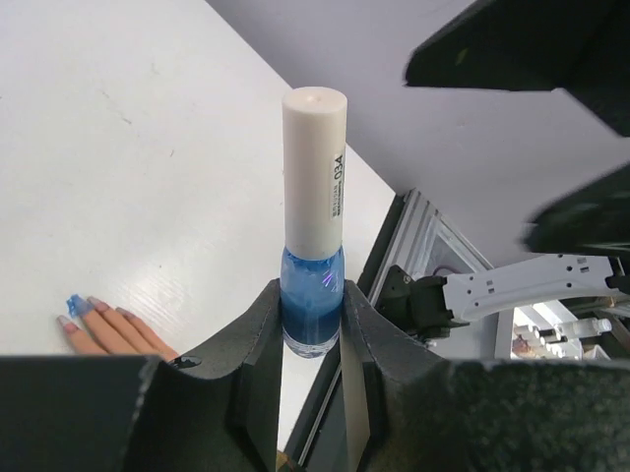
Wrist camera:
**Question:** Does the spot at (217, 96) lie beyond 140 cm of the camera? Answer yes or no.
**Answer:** No

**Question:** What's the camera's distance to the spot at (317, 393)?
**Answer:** 53.9 cm

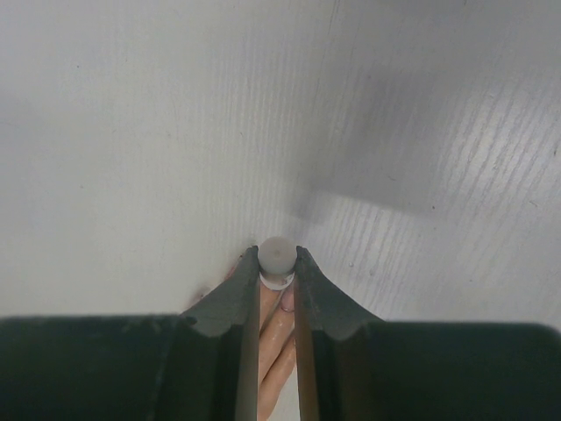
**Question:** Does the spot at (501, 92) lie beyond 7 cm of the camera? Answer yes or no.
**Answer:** Yes

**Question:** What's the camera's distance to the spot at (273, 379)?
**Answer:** 22.4 cm

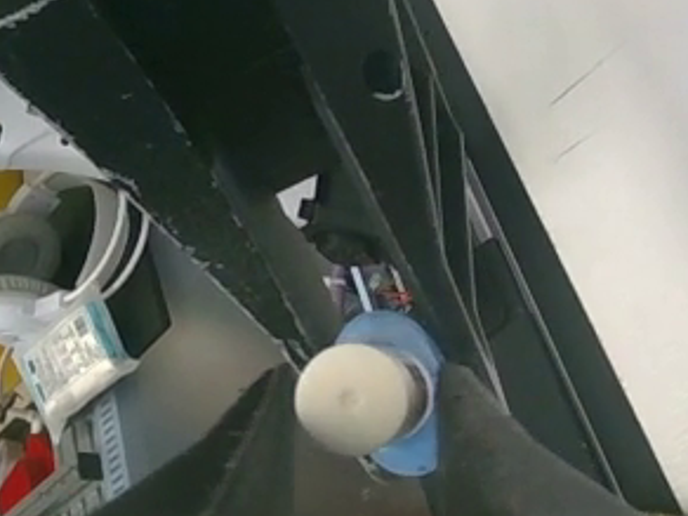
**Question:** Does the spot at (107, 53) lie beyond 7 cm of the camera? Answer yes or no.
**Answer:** Yes

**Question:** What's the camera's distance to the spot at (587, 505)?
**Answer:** 8.8 cm

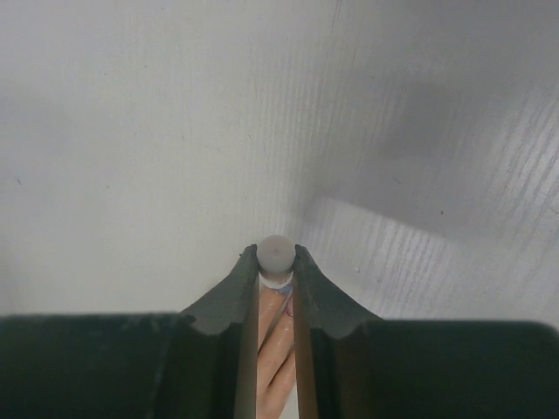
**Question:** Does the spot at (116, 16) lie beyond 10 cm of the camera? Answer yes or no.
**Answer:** Yes

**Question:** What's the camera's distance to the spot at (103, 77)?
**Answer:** 22.4 cm

